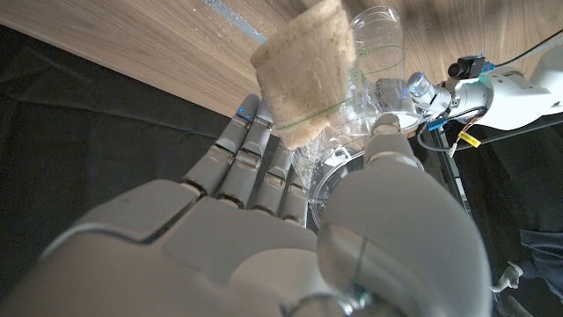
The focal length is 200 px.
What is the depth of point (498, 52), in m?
0.45
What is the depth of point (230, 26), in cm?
36.4
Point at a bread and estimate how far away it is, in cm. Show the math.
Location: (303, 60)
Edge pixels: (262, 93), (355, 56)
Apparent size = √((355 − 262)² + (93 − 56)²) = 100 px
True size ≈ 5.0 cm
Depth = focal length × true size / apparent size = 200 × 5.0 / 100 = 10.0 cm
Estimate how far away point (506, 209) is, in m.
1.31
